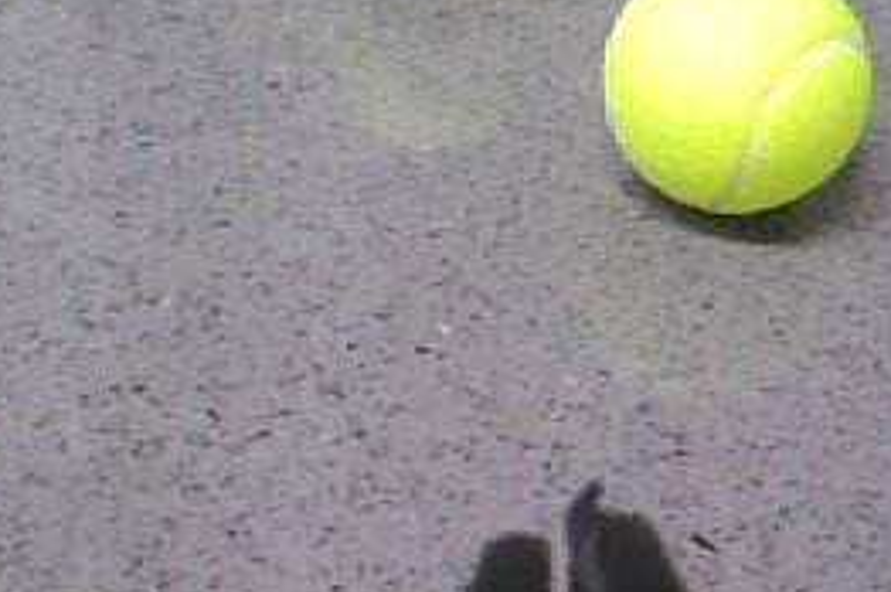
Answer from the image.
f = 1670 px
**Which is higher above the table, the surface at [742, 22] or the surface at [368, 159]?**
The surface at [742, 22].

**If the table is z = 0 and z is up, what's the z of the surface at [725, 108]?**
1.6 inches.

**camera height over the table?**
9.6 inches.

